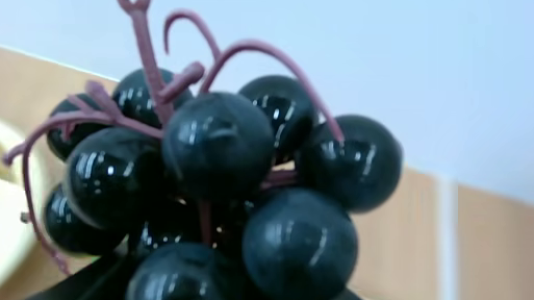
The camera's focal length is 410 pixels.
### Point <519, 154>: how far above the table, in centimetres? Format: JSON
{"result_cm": 9.3}

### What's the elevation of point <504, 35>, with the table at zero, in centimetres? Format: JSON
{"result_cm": 19.2}

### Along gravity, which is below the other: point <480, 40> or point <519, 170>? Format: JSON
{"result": "point <519, 170>"}

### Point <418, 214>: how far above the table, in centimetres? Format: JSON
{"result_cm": 0.0}

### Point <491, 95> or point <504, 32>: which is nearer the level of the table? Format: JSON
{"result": "point <491, 95>"}

